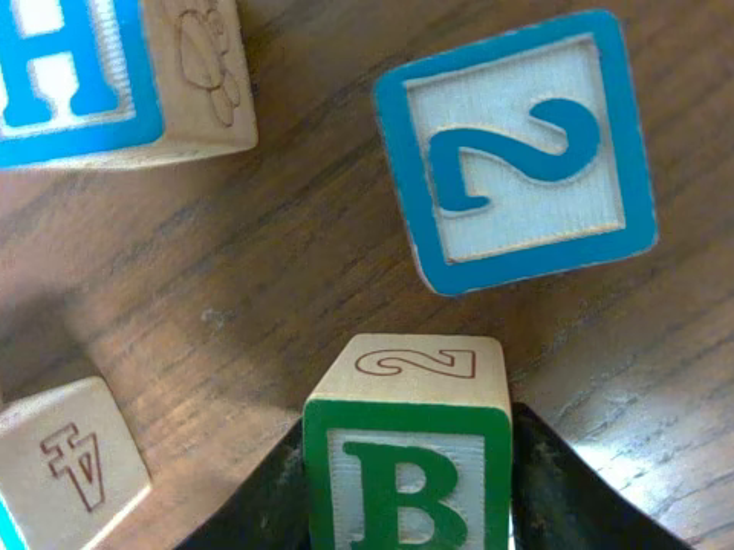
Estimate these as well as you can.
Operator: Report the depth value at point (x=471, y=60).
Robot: 6.0 cm
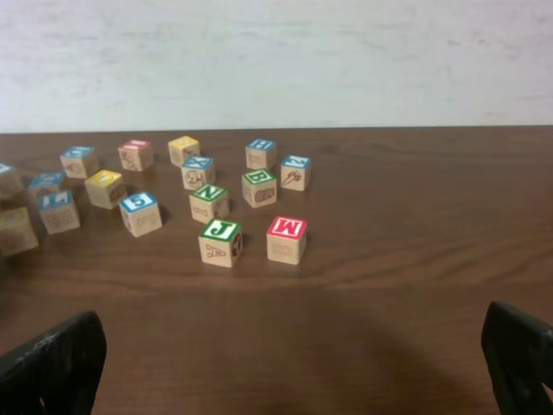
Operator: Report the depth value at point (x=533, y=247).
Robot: 35.7 cm
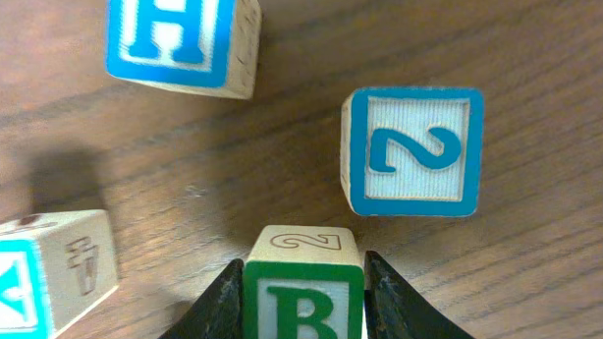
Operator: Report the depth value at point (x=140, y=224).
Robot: 11.3 cm
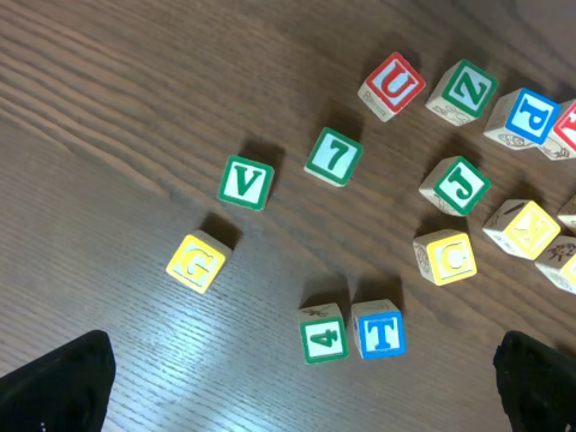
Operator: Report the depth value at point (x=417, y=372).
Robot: 29.4 cm
